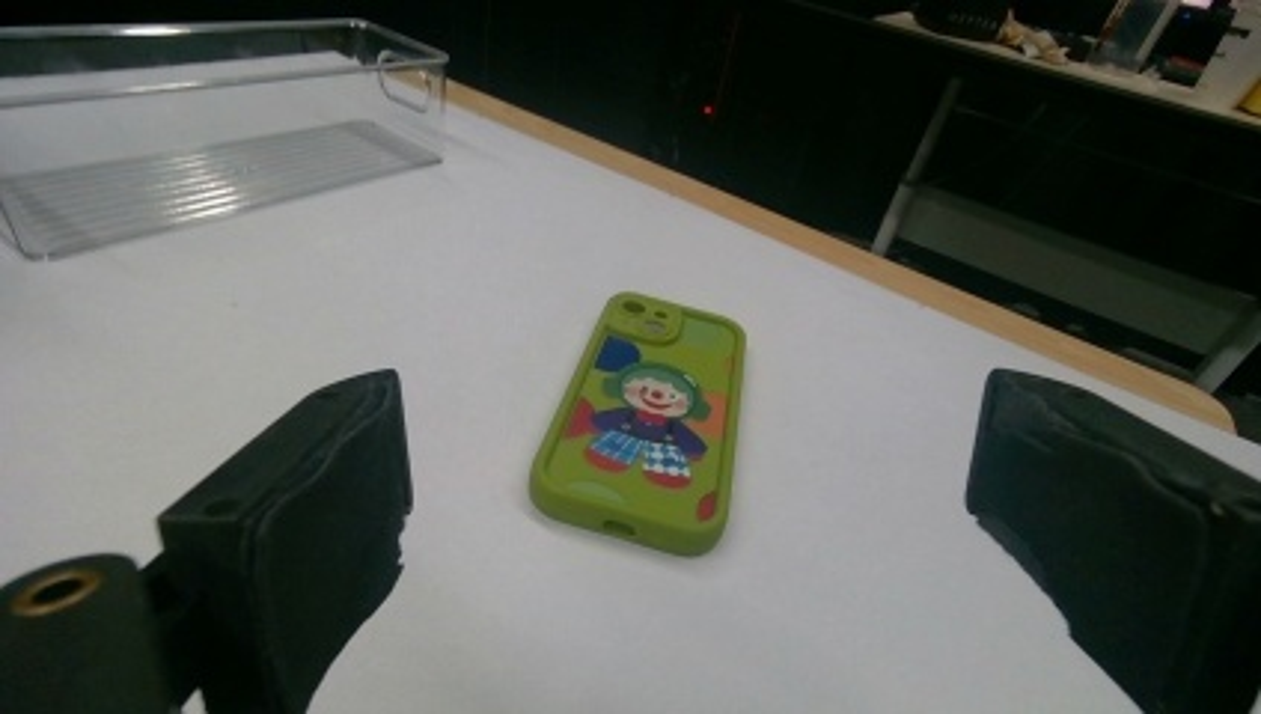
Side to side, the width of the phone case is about 7.3 cm.
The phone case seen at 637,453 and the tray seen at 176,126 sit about 30.9 cm from each other.
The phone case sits 25.4 cm from the camera.
